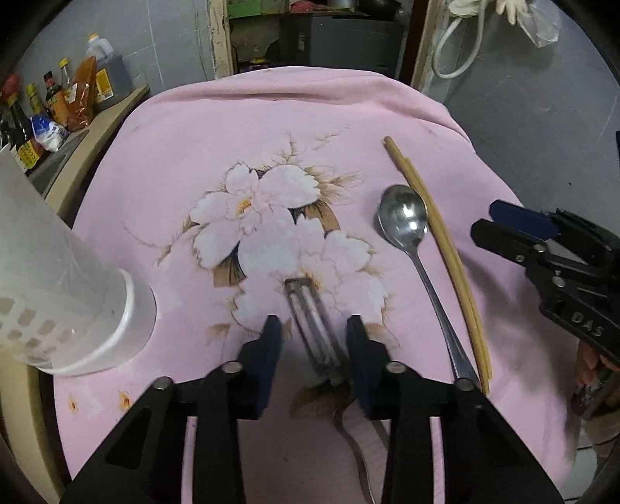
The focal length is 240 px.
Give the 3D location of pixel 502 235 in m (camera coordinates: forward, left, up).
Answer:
(0.106, -0.113, 0.016)

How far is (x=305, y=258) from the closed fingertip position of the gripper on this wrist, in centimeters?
3.9

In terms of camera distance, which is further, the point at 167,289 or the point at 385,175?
the point at 385,175

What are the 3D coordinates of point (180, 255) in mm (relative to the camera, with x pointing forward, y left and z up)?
(143, 88, 4)

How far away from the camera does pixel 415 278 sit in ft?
0.47

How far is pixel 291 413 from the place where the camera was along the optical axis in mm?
99

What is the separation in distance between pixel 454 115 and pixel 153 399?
3.562 ft

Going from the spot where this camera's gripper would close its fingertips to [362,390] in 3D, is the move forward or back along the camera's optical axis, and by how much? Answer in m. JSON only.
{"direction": "back", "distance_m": 0.056}

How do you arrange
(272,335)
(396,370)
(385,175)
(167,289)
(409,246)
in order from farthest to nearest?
(385,175) → (409,246) → (167,289) → (272,335) → (396,370)

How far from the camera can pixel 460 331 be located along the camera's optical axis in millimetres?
125

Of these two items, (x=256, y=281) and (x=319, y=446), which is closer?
(x=319, y=446)

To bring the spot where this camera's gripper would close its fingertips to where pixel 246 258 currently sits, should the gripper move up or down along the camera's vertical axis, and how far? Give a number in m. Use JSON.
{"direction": "up", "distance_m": 0.037}

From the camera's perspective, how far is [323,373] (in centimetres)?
11.0

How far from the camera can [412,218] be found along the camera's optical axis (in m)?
0.15

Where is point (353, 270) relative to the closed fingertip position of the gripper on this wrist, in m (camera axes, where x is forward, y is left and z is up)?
(0.012, -0.026, 0.029)

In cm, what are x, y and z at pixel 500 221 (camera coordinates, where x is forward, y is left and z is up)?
(13.7, -14.3, 3.1)

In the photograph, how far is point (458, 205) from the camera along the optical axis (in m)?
0.17

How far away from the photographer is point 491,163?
1.996ft

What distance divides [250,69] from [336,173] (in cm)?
171.3

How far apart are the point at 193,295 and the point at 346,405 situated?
106 millimetres

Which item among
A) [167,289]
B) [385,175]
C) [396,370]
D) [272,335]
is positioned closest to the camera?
[396,370]

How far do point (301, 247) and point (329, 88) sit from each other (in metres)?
0.23

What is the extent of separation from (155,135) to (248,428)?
0.31m

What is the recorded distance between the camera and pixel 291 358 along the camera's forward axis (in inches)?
4.46

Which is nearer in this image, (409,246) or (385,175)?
(409,246)

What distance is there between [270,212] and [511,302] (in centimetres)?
19.3

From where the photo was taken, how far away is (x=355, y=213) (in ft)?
0.55
